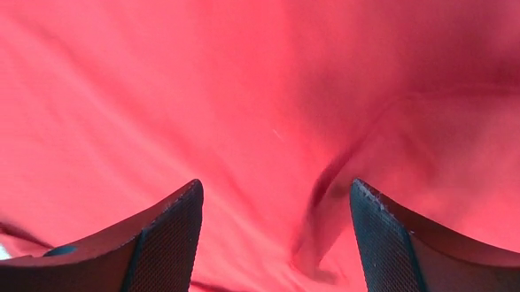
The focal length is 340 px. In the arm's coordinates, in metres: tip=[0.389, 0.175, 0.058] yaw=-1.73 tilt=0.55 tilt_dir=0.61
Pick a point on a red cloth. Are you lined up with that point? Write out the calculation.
Red cloth: pixel (278, 65)
Going straight down, the gripper lands at: (305, 150)
Offset right in the image ~ -0.014 m
Offset up in the image ~ 0.043 m
Image right, in the arm's axes = (cos(yaw), sin(yaw)) = (cos(-1.73), sin(-1.73)) = (-0.159, -0.987)
Image up, in the arm's axes = (-sin(yaw), cos(yaw)) = (0.987, -0.159)
Move = offset right * image right + offset up * image up = -0.014 * (-0.159, -0.987) + 0.043 * (0.987, -0.159) = (0.045, 0.007) m
Goal = tip + move = (0.389, 0.175) + (0.045, 0.007) = (0.434, 0.182) m
Length of the move = sqrt(0.045**2 + 0.007**2) = 0.046 m
Lined up (within 0.02 m)? 0.046 >= 0.02, so no
